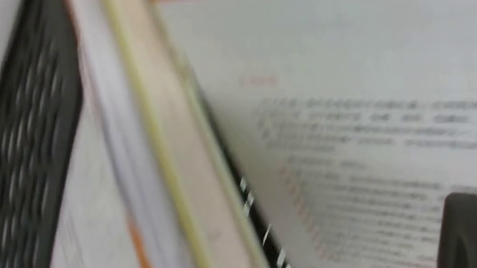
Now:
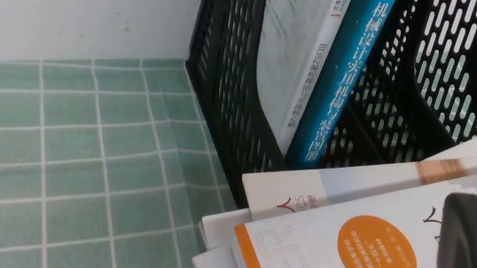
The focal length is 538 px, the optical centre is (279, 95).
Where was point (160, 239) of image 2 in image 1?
out of view
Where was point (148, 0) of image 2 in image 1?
out of view
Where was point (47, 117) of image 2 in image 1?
out of view
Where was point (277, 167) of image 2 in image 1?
out of view
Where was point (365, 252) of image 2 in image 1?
out of view
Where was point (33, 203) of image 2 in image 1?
out of view
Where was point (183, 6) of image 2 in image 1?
out of view
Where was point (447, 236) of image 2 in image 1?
on the gripper
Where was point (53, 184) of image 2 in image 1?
out of view
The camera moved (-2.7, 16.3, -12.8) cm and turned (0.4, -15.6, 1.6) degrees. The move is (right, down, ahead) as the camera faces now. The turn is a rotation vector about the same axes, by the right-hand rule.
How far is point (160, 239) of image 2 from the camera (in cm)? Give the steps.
In image 1: out of view, so can't triangulate
Estimated depth ≈ 44.3 cm
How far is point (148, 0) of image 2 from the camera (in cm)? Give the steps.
In image 1: out of view, so can't triangulate
Estimated depth ≈ 54.5 cm
